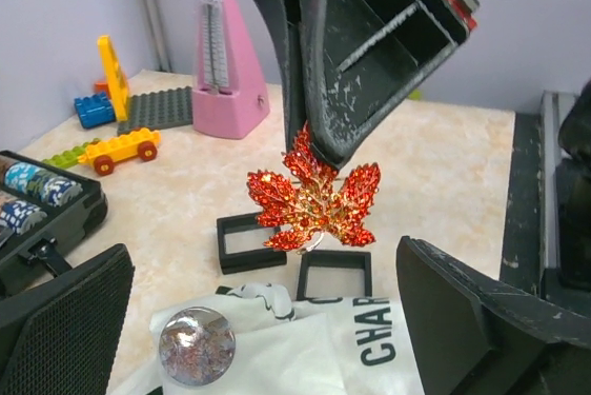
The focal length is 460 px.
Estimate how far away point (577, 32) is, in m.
0.650
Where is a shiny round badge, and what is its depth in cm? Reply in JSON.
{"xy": [198, 342], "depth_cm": 26.3}
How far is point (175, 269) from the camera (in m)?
0.489
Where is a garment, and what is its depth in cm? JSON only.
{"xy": [319, 384], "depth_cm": 30.8}
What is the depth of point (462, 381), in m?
0.101
